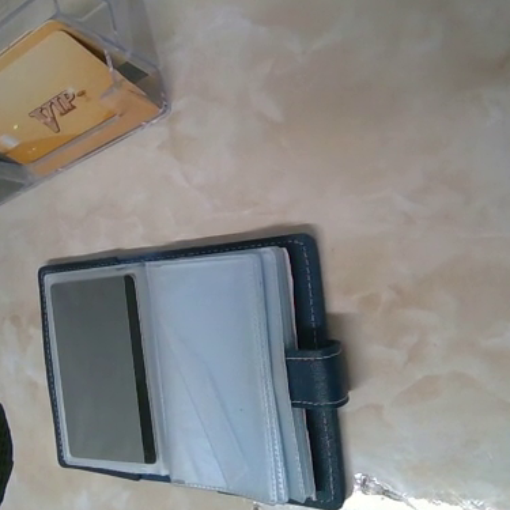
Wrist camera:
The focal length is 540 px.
> Tapping the grey card located at (104, 369) on its left edge sends it which way, toward the centre or away from the centre of the image?
A: away from the centre B: toward the centre
B
> If the orange-gold card located at (42, 101) gets towed away from the middle of the image, which side goes first, right or left?
A: right B: left
B
